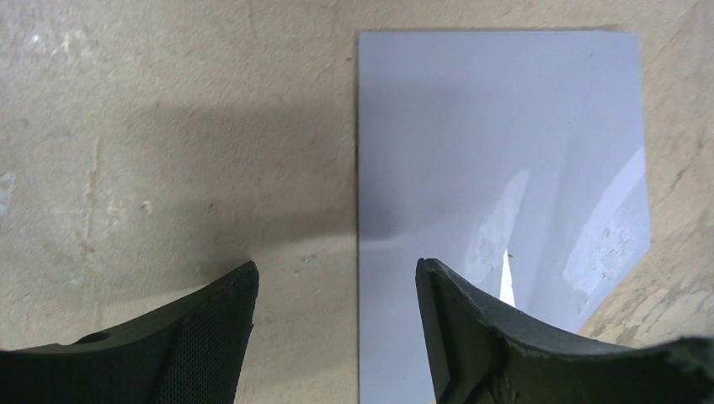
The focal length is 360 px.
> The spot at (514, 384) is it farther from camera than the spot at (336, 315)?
no
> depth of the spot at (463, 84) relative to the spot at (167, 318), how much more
about 6.1 centimeters
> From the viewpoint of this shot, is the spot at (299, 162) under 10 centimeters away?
no
